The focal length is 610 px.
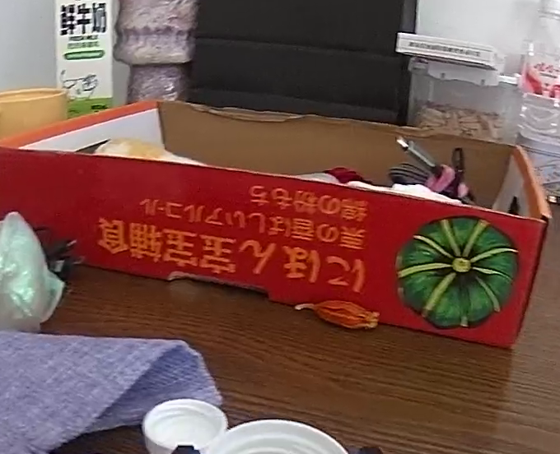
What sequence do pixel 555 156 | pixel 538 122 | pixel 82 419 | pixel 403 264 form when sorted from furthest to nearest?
pixel 538 122, pixel 555 156, pixel 403 264, pixel 82 419

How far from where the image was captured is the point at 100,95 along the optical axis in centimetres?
75.0

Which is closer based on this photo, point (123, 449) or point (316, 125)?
point (123, 449)

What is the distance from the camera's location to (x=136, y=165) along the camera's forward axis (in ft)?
1.061

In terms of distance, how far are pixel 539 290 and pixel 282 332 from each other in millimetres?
186

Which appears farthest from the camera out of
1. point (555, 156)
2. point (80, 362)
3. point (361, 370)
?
point (555, 156)

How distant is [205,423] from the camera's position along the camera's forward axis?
21.3 cm

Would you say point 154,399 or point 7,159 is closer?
point 154,399

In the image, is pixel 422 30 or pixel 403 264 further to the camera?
pixel 422 30

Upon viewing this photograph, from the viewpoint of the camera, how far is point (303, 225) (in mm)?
306

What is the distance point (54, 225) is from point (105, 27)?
0.454 metres

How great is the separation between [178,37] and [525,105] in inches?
16.86

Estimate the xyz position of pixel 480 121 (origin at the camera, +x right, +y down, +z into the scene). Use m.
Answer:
(0.218, -0.120, 0.642)

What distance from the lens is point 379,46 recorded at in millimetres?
657

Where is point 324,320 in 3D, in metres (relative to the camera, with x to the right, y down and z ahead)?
(0.023, 0.048, 0.312)

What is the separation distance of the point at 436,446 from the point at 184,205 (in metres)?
0.179

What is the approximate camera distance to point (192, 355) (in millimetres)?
241

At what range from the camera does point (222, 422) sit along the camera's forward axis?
0.212m

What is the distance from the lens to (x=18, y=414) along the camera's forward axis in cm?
18.8

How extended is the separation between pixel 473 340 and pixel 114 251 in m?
0.206

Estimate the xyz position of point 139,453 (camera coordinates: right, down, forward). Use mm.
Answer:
(-51, 80, 205)

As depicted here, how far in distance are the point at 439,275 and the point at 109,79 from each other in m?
0.585

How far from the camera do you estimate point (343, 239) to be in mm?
302
